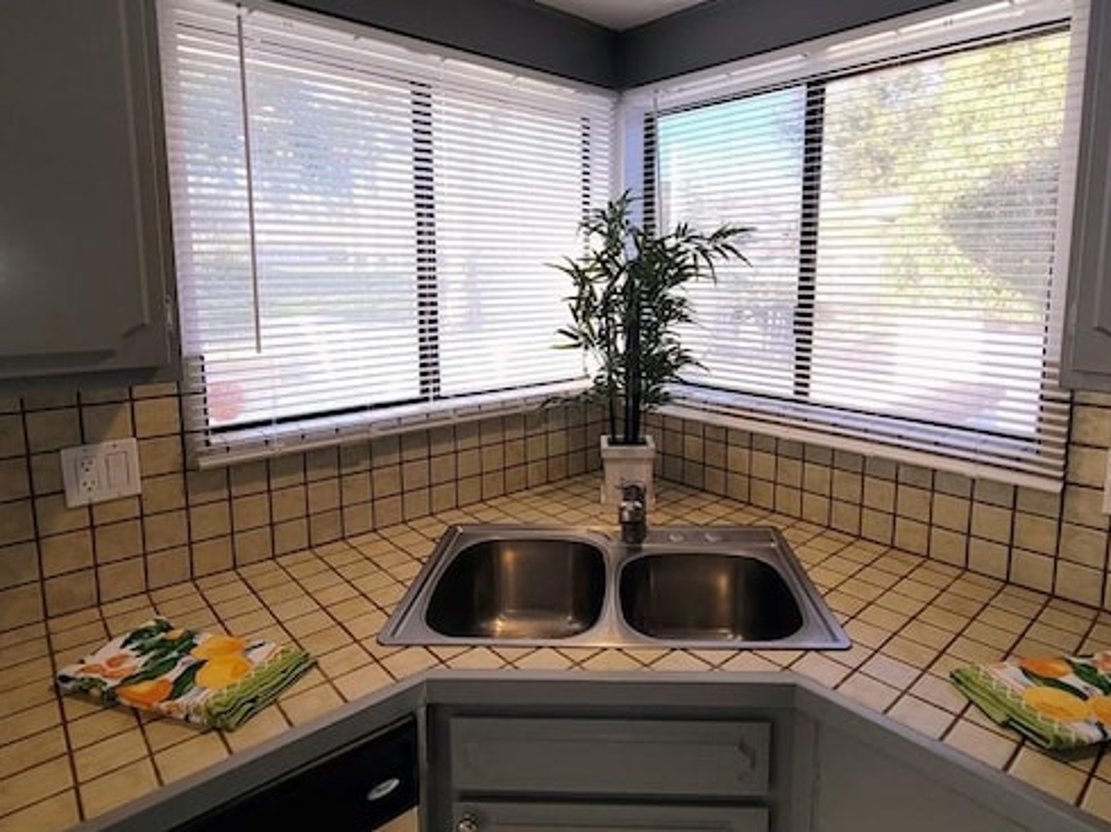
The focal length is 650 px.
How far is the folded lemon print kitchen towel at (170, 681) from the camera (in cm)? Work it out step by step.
Endpoints: (57, 686), (314, 660)
True size ≈ 39.7 cm
Apparent size = √((314 - 57)² + (686 - 660)²) = 258 px
Distance = focal length · true size / apparent size = 650 · 39.7 / 258 = 100.0 cm
